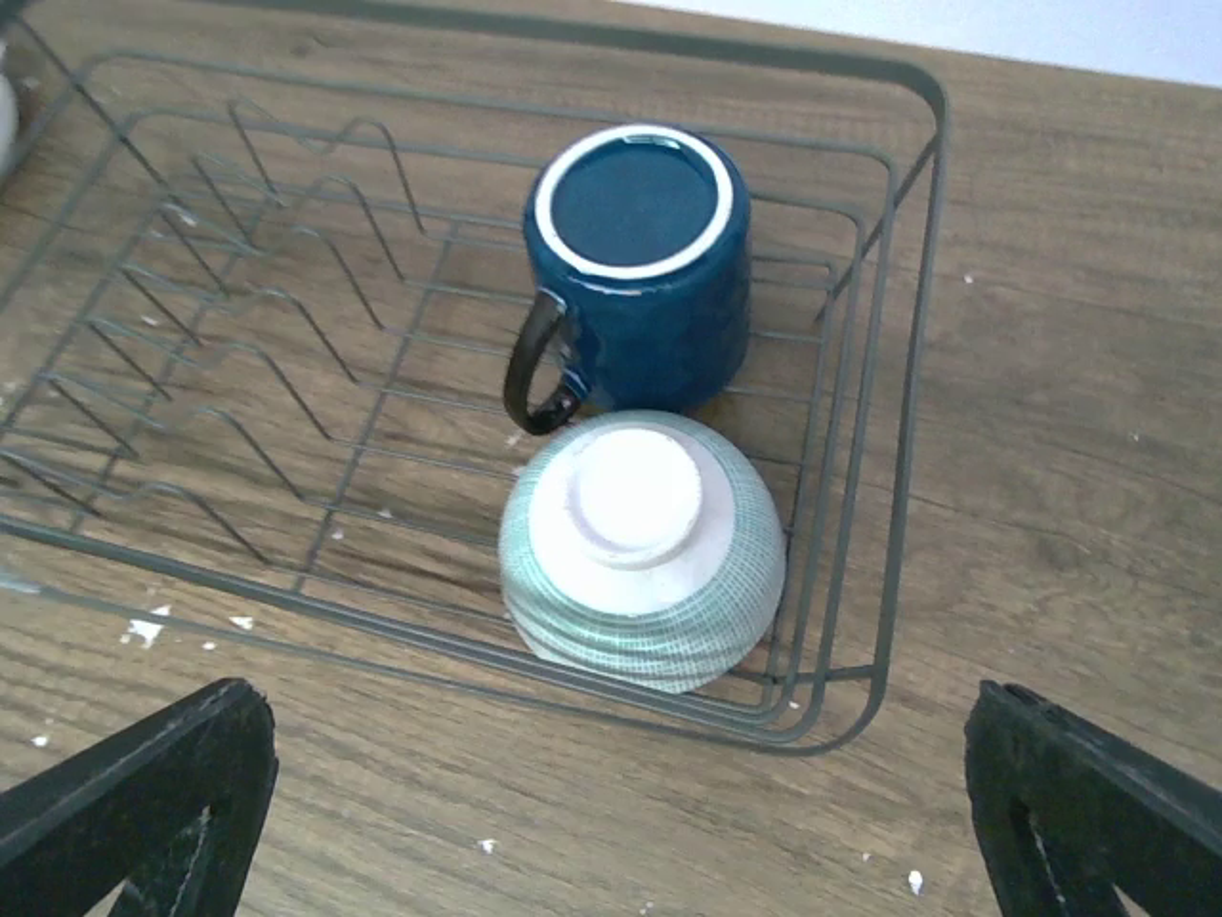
(1) Estimate the distance that separates the mug @ <638, 214> and the bowl @ <642, 539>. [centimetres] Use a full sentence.
Solution: The straight-line distance between the mug @ <638, 214> and the bowl @ <642, 539> is 11.5 cm.
(2) Width of the bowl @ <642, 539> greater than 15 cm? (Y/N)
Solution: N
